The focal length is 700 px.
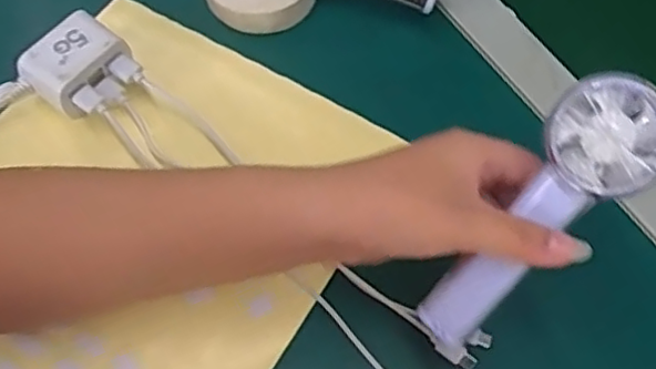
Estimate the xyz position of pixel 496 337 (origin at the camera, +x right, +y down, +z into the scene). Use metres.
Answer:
(0.096, 0.087, 0.394)

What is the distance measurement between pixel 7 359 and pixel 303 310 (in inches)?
6.48

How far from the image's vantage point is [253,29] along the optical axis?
19.41 inches

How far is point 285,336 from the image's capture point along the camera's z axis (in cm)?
39.2

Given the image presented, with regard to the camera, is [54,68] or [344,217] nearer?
[344,217]

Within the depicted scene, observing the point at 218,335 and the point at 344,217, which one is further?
the point at 218,335

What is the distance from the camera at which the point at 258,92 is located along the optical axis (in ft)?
1.527

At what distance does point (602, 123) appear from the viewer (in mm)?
317

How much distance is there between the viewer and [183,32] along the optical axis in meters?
0.486

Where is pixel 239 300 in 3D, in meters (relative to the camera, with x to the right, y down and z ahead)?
(-0.051, 0.067, 0.405)

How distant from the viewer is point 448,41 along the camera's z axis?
48.9 cm

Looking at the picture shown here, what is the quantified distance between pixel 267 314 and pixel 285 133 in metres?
0.125

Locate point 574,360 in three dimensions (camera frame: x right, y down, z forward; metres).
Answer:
(0.140, 0.100, 0.392)

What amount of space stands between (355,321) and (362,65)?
0.196 metres

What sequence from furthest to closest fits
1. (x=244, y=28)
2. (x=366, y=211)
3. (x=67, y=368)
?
(x=244, y=28) > (x=67, y=368) > (x=366, y=211)

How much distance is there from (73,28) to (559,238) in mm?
318

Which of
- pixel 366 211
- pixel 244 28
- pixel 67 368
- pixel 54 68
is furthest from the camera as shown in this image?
pixel 244 28

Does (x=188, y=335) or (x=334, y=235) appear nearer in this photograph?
(x=334, y=235)

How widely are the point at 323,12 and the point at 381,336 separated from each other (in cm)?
23.5

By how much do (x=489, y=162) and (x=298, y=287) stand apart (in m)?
0.134

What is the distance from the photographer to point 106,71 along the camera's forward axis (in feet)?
1.479

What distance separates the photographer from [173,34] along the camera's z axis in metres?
0.487

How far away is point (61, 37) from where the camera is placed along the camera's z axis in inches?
17.33
